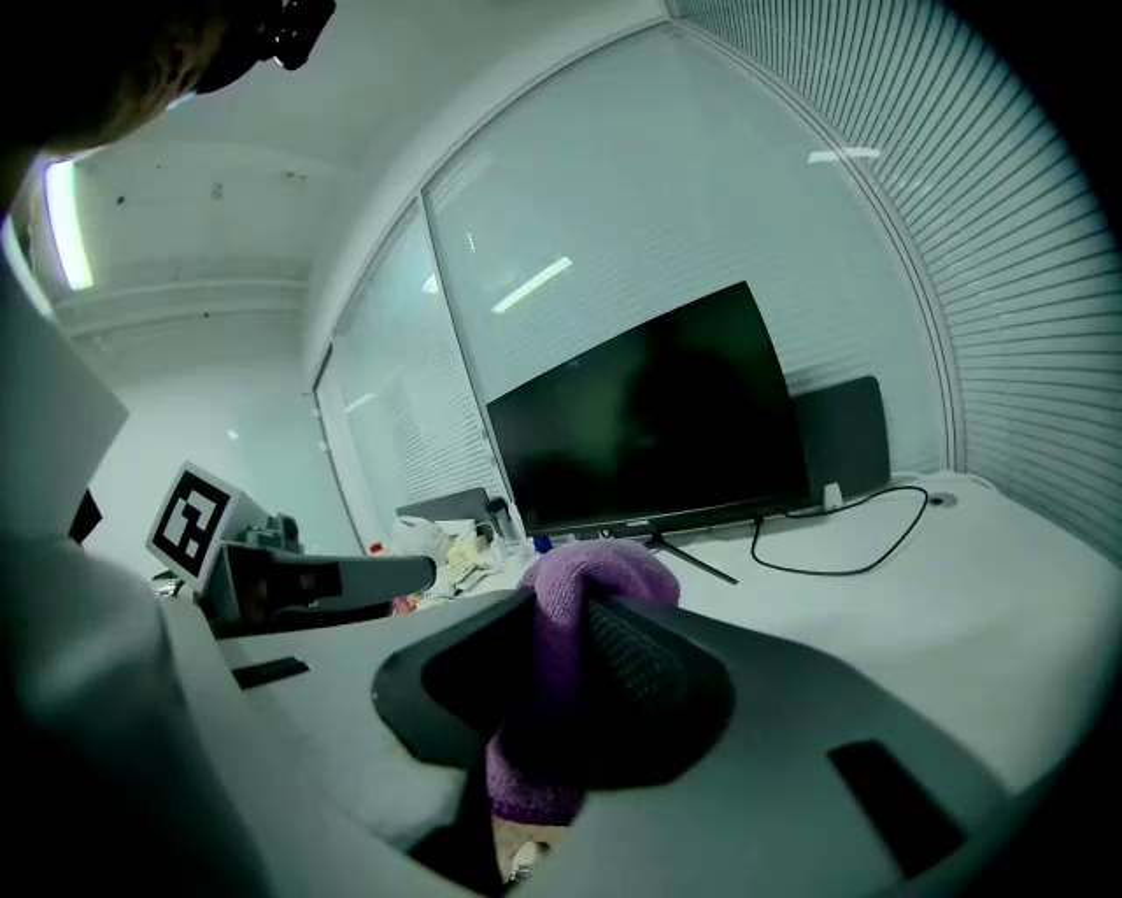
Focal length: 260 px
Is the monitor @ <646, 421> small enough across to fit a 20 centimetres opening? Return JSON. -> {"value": false}
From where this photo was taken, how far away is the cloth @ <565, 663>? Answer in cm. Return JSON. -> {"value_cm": 9.3}
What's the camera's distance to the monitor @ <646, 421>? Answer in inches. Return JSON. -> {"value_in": 18.4}
